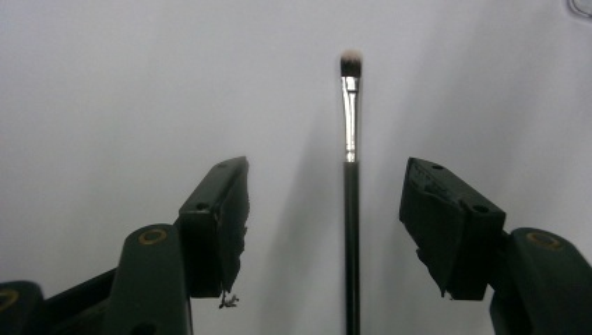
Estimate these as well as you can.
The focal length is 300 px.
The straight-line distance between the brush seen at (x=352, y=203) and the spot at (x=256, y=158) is 55 mm.
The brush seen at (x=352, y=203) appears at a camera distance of 158 mm.
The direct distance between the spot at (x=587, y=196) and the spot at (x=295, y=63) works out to 163 mm.
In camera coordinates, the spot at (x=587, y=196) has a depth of 153 mm.
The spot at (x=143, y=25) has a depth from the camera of 154 mm.
